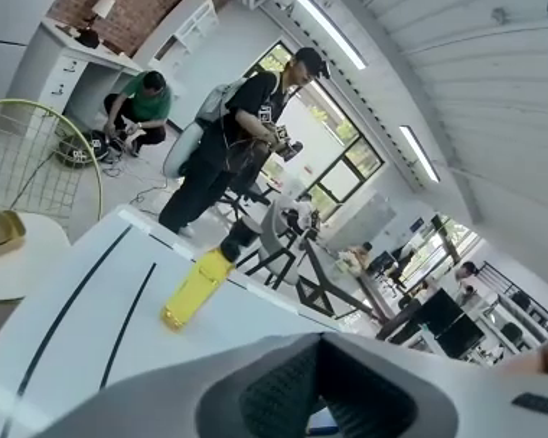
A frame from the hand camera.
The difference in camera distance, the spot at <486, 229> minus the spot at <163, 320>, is 2.5 m.
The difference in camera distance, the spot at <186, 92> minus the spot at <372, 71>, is 0.8 m.
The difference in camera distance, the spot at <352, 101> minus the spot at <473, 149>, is 1.7 m.
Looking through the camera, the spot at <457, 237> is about 3.6 m away.
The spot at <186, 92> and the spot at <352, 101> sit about 3.0 m from each other.
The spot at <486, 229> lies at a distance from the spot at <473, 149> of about 1.9 m.
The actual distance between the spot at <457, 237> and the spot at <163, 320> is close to 5.2 m.
